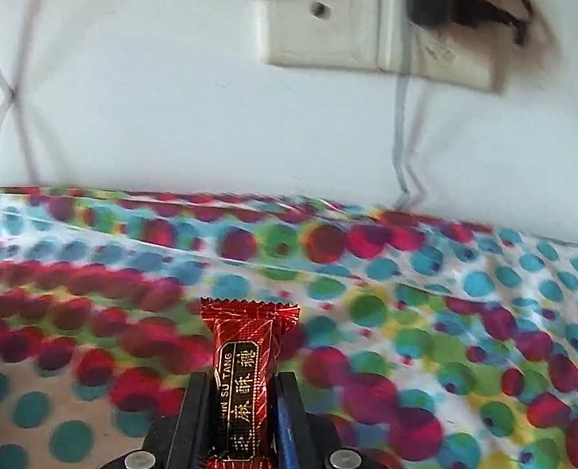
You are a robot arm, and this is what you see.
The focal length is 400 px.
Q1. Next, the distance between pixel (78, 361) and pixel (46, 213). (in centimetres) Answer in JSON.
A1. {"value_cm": 15.2}

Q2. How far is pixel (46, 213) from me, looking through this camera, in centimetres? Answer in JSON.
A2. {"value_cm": 28.6}

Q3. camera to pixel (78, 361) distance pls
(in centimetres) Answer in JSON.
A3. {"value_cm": 19.5}

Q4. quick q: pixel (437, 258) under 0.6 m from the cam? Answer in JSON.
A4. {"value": true}

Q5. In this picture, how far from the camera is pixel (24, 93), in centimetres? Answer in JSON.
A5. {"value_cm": 30.7}

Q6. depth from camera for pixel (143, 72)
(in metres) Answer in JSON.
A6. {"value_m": 0.293}

